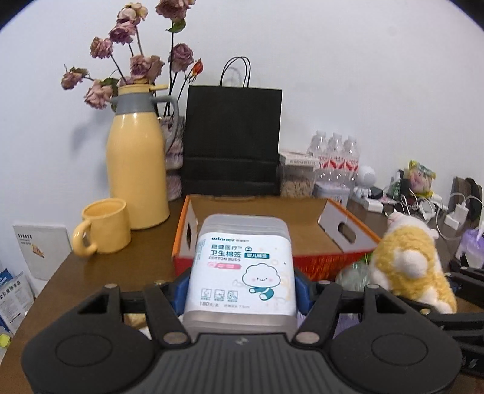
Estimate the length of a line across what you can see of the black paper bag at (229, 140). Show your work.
Real size ≈ 25.7 cm
Edge pixels: (182, 140), (278, 142)
Size in pixels = √((278 - 182)² + (142 - 140)²) = 96 px
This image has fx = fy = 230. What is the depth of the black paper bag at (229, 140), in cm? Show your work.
Distance from the camera = focal length · real size / size in pixels = 230 · 25.7 / 96 = 61.6 cm
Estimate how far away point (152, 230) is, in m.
0.469
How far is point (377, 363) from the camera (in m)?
0.043
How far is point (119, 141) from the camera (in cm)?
39.3
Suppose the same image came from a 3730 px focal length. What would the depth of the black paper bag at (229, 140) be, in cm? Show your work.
Distance from the camera = focal length · real size / size in pixels = 3730 · 25.7 / 96 = 998.6 cm
